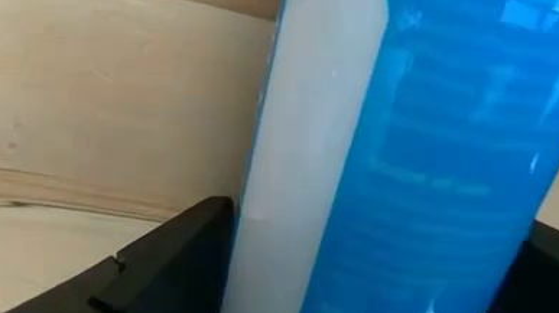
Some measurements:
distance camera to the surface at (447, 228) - 2.7 inches.
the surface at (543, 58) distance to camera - 2.3 inches.
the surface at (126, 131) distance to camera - 3.8 inches.
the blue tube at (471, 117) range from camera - 2.4 inches.
